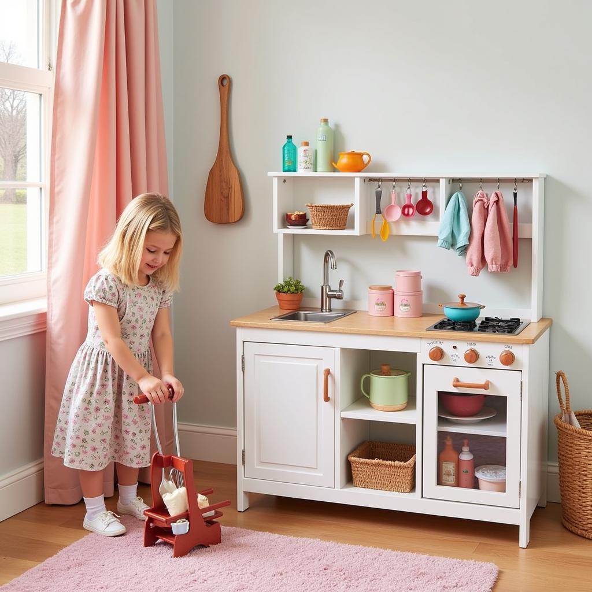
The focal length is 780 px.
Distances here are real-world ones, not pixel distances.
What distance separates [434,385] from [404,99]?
3.94 ft

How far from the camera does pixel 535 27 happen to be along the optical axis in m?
3.00

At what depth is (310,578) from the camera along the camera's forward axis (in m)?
2.47

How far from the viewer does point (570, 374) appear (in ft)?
10.2

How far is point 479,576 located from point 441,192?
1.42 metres

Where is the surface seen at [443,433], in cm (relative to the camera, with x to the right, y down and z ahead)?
(53, 50, 282)

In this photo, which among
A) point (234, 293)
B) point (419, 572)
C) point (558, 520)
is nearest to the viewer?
point (419, 572)

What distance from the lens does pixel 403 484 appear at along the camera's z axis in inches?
114

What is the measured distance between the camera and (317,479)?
2.98m

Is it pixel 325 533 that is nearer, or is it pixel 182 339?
pixel 325 533

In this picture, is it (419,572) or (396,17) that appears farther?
(396,17)

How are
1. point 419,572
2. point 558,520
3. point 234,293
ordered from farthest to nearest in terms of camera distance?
1. point 234,293
2. point 558,520
3. point 419,572

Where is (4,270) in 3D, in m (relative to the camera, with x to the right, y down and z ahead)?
(-1.14, -0.10, 3.06)

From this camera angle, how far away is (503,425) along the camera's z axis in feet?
9.01

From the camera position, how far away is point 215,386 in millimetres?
3672

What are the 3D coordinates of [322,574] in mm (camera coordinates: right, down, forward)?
(86, 889, 2500)

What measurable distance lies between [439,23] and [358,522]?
1980mm

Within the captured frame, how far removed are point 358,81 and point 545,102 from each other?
760 millimetres

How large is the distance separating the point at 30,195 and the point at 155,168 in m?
0.52

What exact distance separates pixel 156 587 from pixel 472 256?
1.64m

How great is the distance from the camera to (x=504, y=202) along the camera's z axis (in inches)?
121

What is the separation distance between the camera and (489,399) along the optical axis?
9.04ft

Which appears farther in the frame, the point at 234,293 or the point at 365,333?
the point at 234,293
